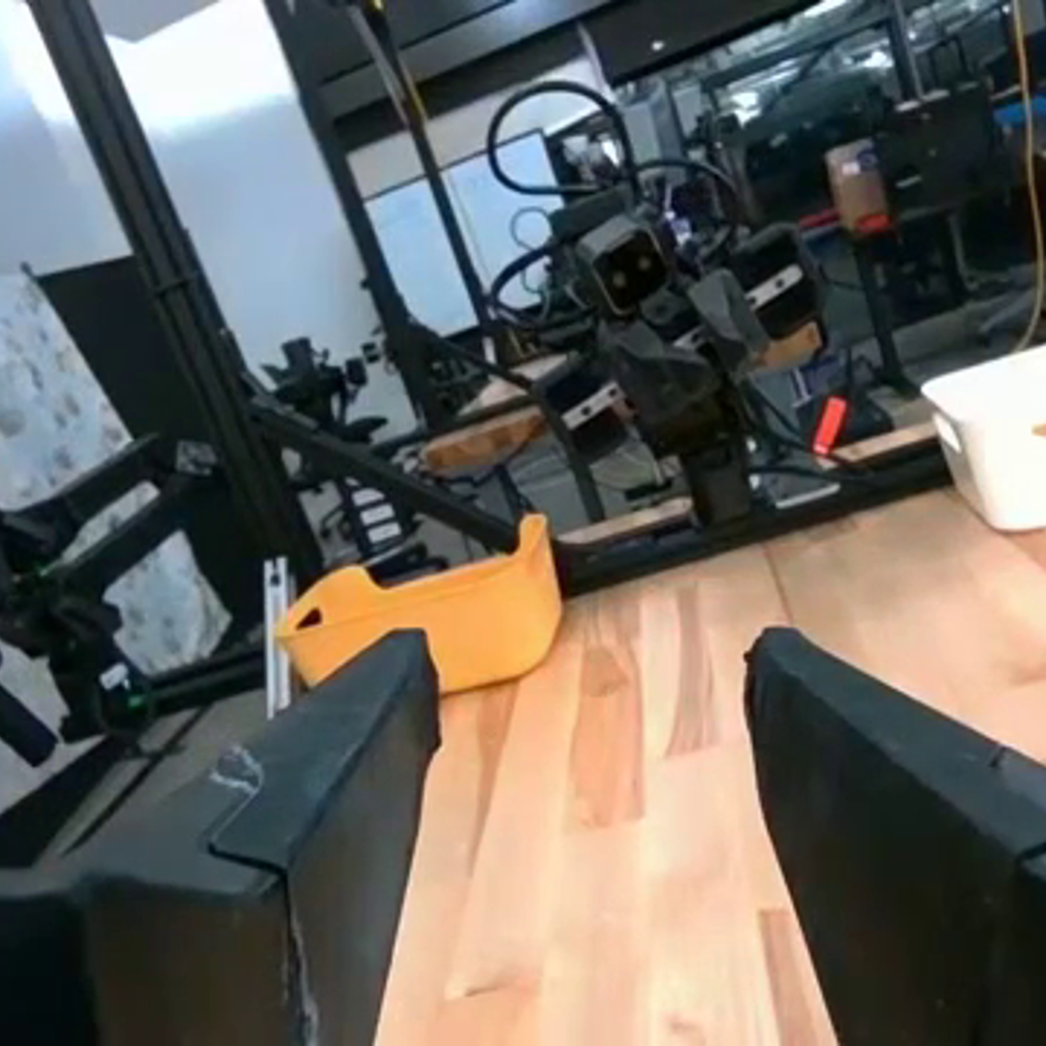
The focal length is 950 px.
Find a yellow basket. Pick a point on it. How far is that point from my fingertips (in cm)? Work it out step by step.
Where the fingertips would meet: at (604, 679), depth ≈ 10.9 cm
Yellow basket: at (483, 608), depth ≈ 64.0 cm
Forward = object depth − fingertip depth = 64.0 − 10.9 = 53.1 cm
Right of the fingertips ≈ -3.0 cm
Down from the fingertips ≈ 4.3 cm
Distance = √(forward² + right² + down²) = √(53.1² + (-3.0)² + 4.3²) = 53.4 cm
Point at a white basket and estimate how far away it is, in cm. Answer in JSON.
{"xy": [1038, 480], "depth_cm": 57.8}
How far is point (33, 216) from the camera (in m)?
3.67
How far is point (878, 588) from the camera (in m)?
0.60
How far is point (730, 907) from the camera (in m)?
0.38
